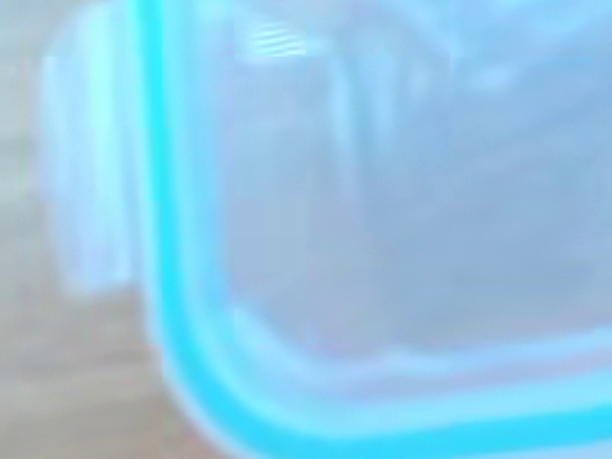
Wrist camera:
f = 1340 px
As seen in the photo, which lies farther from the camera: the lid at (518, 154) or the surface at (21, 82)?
The surface at (21, 82) lies farther out.
